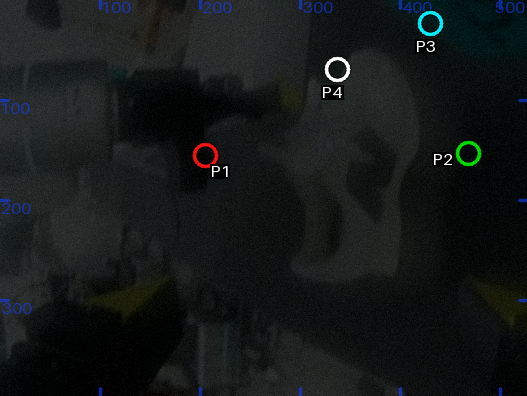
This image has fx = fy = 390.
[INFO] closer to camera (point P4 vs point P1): point P1
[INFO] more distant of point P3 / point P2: point P2
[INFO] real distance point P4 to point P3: 26 cm
